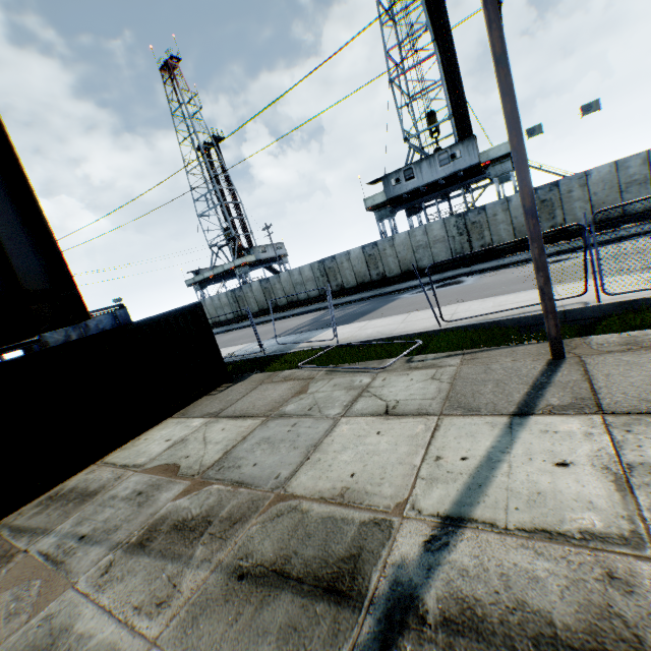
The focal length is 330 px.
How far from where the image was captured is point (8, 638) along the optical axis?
3.68 meters

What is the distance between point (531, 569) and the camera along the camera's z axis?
2.69m

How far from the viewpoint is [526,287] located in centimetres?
1229

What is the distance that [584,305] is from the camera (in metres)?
8.05

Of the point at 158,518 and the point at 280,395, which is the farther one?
the point at 280,395

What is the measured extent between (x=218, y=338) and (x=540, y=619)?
27483 millimetres

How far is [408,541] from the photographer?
3.29 m

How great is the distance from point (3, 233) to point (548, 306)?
273 inches

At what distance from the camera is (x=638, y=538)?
2.67 metres

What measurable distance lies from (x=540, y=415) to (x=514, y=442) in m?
0.73

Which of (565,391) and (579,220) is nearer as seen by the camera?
(565,391)

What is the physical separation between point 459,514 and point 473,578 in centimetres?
69

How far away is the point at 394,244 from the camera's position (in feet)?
76.8

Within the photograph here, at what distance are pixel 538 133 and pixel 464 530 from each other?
24.8 m

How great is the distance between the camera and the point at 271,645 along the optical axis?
2.75m

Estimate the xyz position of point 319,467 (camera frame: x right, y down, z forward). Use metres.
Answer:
(-0.09, 2.17, 4.98)

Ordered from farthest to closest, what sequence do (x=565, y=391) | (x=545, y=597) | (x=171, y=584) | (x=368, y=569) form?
1. (x=565, y=391)
2. (x=171, y=584)
3. (x=368, y=569)
4. (x=545, y=597)

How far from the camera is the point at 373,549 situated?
3.32 m

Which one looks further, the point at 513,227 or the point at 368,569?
the point at 513,227

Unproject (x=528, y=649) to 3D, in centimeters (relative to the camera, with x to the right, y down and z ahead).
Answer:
(138, 221, 222)

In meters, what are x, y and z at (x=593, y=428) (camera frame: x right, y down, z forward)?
(3.29, 1.27, 3.99)

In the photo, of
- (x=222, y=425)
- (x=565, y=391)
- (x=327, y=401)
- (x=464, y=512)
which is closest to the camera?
(x=464, y=512)

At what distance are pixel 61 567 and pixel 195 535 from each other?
6.85 feet
